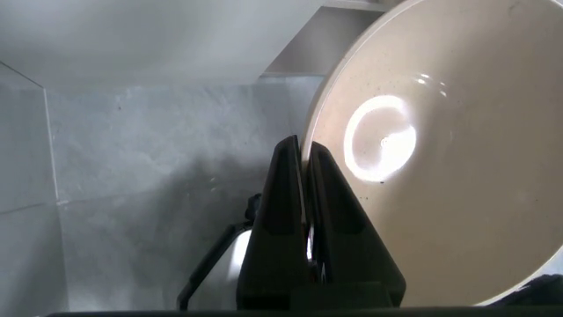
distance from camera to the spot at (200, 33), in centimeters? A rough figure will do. 37 cm.
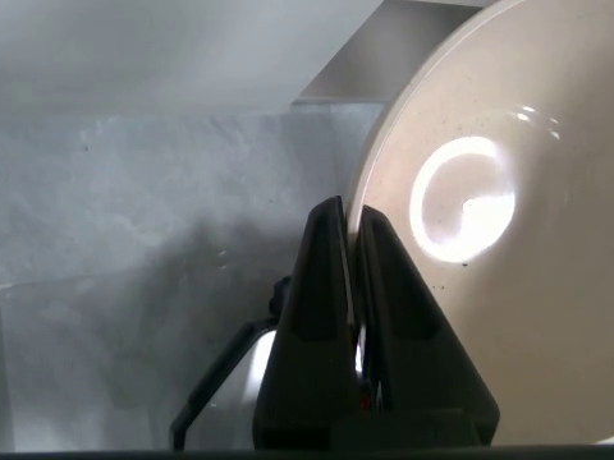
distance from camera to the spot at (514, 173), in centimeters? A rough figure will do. 17 cm.
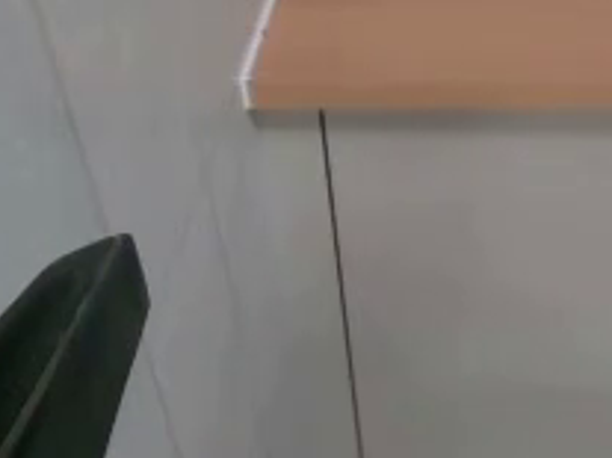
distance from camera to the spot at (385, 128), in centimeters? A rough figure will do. 50 cm.
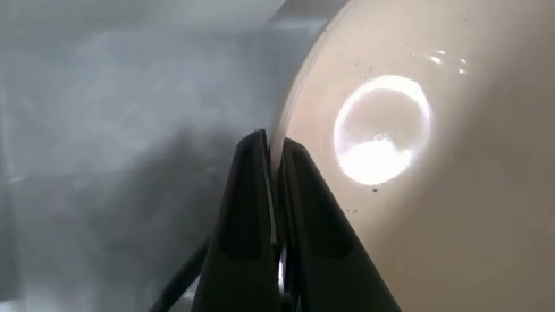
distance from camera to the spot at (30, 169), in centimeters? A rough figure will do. 60 cm.
